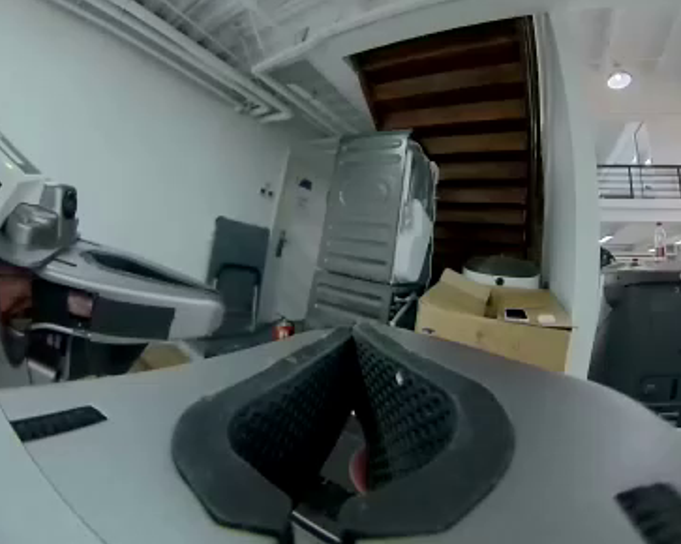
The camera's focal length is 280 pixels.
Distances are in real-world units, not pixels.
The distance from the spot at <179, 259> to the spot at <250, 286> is 0.75 meters.
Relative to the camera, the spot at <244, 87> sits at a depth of 2.11 meters.
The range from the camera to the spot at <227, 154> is 2.53 meters.
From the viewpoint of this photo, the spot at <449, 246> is 2.97 meters away.
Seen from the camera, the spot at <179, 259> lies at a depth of 2.35 meters.
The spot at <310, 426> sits 0.10 meters from the camera.
